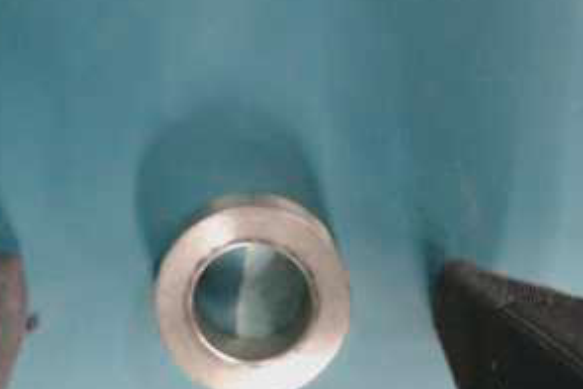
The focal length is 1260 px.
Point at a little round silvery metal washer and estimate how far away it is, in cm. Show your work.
Pixel: (267, 230)
Edge pixels: (184, 370), (325, 229)
Apparent size = sqrt((325 - 184)**2 + (370 - 229)**2) = 199 px
Actual size ~ 2.5 cm
Depth = focal length * actual size / apparent size = 1260 * 2.5 / 199 = 15.8 cm
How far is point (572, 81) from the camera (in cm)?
15.9
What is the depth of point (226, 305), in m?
0.16
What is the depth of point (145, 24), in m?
0.16
